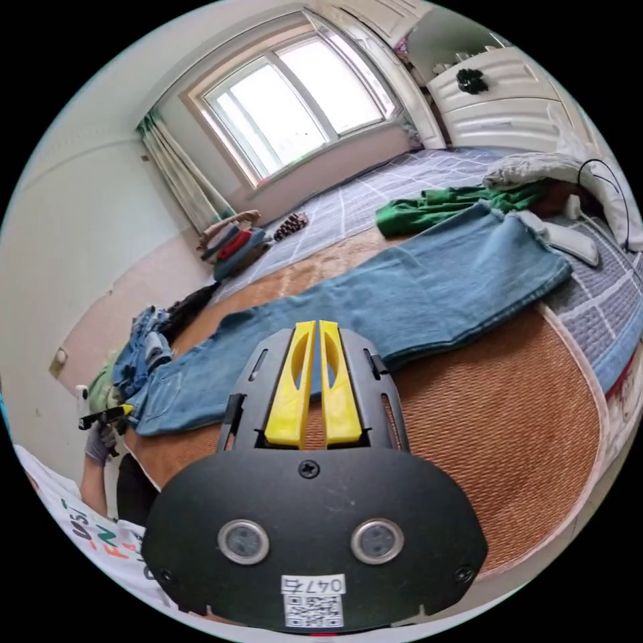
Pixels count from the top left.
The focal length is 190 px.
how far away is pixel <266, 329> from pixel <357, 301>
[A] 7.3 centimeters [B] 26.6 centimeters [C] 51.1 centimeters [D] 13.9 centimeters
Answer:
B
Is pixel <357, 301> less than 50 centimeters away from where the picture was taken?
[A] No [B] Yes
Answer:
B
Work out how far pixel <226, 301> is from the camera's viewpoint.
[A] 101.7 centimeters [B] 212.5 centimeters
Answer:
A
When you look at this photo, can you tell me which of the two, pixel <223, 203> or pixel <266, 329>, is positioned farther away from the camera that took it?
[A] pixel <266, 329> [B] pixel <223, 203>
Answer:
B
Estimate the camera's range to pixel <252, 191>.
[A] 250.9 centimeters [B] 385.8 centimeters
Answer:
A
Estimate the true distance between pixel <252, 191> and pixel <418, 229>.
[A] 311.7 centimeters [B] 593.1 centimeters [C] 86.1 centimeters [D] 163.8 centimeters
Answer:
A
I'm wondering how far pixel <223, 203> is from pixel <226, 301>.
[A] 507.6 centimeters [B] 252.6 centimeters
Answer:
B
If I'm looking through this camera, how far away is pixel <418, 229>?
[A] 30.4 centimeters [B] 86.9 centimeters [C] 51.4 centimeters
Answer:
C
